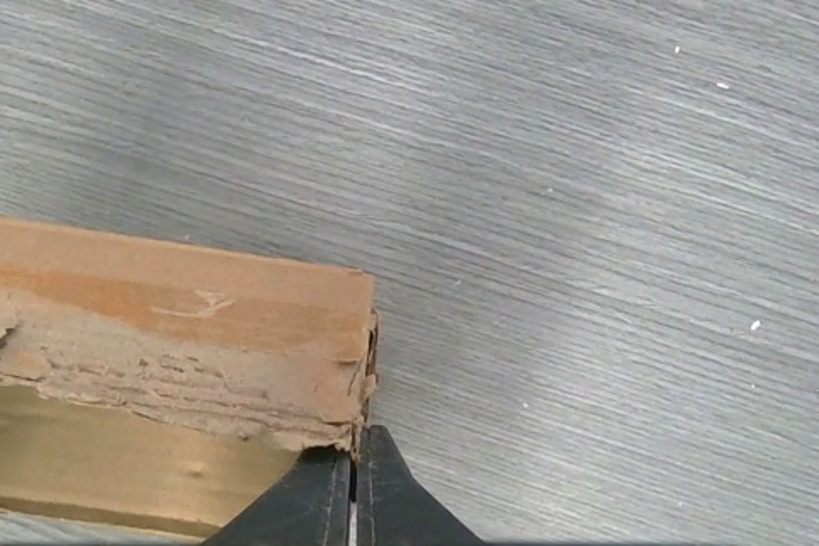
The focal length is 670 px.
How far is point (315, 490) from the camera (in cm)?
10.1
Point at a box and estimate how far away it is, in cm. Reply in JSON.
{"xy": [60, 371], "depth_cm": 11.9}
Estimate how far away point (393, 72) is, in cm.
25.3
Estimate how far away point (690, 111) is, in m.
0.248
